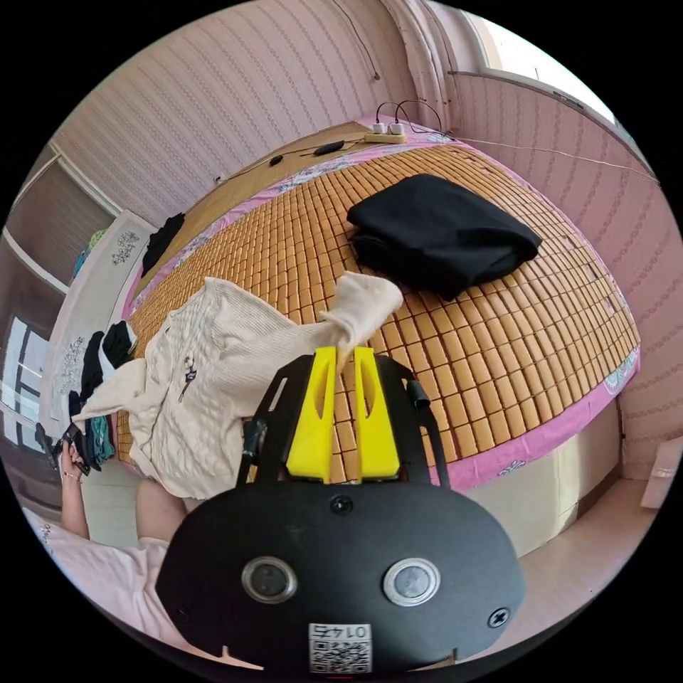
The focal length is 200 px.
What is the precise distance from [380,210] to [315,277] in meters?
0.18

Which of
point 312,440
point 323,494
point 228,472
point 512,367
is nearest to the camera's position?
point 323,494

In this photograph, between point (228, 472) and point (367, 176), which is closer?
point (228, 472)

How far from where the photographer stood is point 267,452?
62mm

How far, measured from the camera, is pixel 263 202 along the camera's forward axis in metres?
0.59

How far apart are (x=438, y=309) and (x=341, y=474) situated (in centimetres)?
26.3

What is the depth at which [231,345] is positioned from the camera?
0.34 metres

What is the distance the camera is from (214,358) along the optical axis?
0.36 meters

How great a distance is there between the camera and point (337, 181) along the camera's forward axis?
0.48 m

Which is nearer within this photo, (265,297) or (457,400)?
(457,400)

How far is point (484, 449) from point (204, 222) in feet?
4.43

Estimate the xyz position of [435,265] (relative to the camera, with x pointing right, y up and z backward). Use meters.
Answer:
(0.117, 0.105, -0.224)

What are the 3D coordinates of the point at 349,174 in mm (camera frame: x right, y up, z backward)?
(22, 540, -481)

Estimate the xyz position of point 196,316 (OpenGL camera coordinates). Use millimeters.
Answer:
(-396, 86, -454)

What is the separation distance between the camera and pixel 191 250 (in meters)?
0.69

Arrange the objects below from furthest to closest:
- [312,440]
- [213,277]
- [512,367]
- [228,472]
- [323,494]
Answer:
1. [213,277]
2. [228,472]
3. [512,367]
4. [312,440]
5. [323,494]

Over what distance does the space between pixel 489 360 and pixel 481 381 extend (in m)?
0.03

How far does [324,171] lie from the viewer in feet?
1.79

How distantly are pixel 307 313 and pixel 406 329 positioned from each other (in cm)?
16.3

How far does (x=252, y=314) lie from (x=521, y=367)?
0.46 m

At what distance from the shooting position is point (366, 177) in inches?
17.55

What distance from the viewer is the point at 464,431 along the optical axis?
0.665 ft

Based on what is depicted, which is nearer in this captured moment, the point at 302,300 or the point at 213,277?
the point at 302,300
